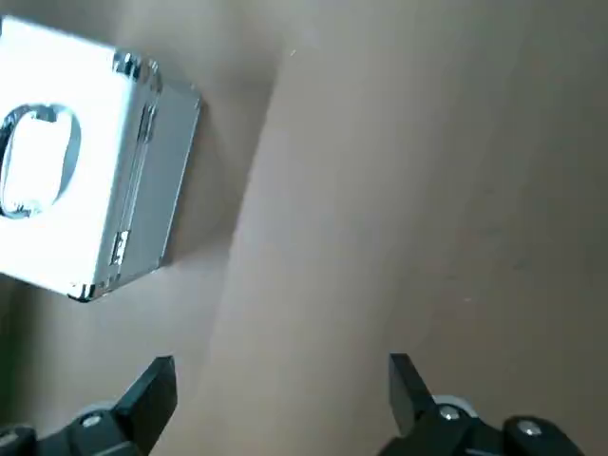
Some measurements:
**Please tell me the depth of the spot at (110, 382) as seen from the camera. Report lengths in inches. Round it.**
around 22 inches

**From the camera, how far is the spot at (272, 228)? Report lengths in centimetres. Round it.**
around 49 centimetres

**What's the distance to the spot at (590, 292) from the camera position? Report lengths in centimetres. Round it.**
around 45 centimetres

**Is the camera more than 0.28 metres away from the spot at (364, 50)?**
yes

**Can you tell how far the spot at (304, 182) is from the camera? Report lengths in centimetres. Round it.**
around 48 centimetres

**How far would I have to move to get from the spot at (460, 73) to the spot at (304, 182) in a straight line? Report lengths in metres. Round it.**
around 0.23 metres

